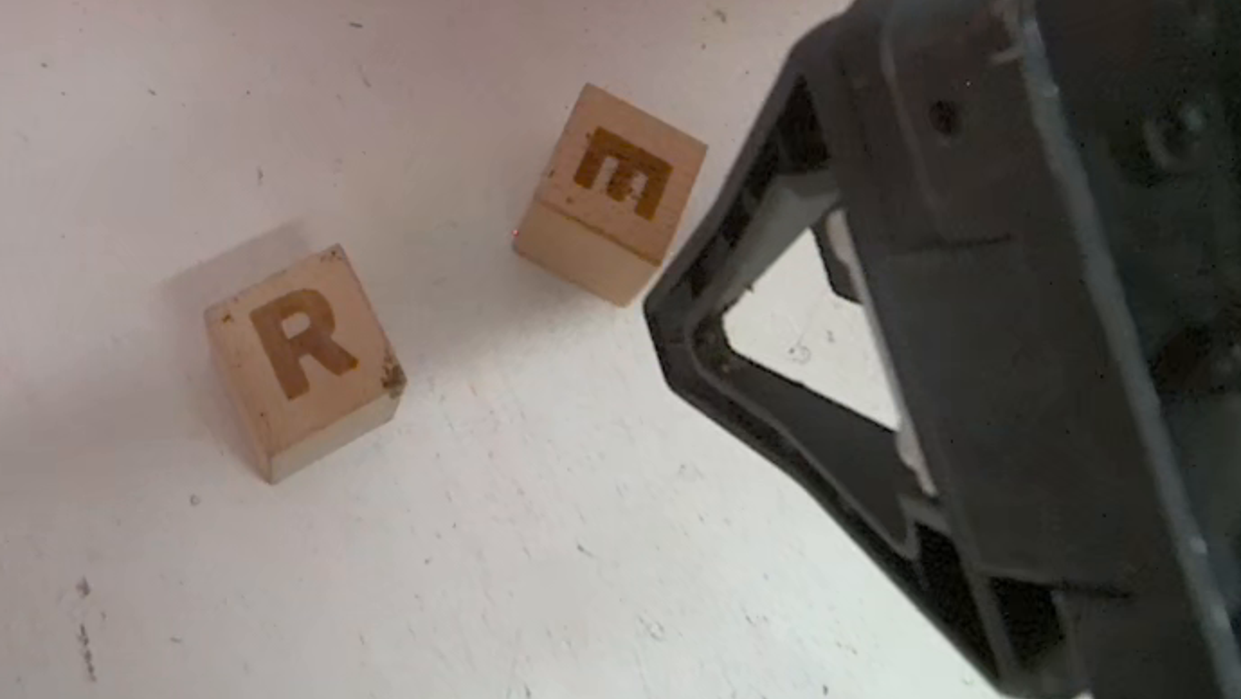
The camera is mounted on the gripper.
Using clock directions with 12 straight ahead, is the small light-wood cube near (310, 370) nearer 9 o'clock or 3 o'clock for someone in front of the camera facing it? 3 o'clock
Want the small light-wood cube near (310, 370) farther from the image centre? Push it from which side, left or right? right
